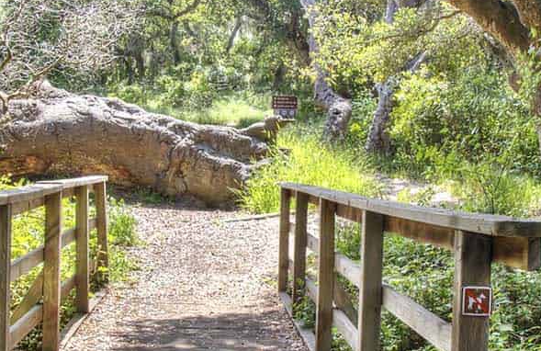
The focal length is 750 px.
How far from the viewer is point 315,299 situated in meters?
5.79

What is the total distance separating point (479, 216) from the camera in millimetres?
2528

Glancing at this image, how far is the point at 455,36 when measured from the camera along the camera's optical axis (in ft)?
39.7

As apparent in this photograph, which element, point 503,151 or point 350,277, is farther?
point 503,151

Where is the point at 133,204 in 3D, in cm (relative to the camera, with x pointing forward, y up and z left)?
(1342, -51, 244)

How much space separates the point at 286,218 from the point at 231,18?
76.1 ft

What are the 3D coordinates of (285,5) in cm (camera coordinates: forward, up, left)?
(2561, 581, -50)

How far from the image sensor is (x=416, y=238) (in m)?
3.35

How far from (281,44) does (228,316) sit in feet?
67.7

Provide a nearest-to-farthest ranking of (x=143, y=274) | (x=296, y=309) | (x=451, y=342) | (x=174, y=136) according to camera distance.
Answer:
(x=451, y=342) < (x=296, y=309) < (x=143, y=274) < (x=174, y=136)

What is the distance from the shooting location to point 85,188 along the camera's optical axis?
6.43 m

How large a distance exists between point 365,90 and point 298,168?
11015 mm

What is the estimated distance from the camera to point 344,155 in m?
13.6

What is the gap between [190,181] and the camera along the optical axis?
44.9ft

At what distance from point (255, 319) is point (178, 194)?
23.9 ft

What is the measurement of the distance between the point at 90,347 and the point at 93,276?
2.19 metres

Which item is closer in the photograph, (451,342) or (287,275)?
(451,342)

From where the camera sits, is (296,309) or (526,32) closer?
(296,309)

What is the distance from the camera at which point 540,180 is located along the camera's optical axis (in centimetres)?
988

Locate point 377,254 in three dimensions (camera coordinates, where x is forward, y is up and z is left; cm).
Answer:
(393, -40, -56)

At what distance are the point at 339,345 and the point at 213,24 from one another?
27334mm

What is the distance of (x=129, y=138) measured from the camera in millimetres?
13618

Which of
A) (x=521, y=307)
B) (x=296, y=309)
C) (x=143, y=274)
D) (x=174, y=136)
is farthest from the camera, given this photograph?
(x=174, y=136)
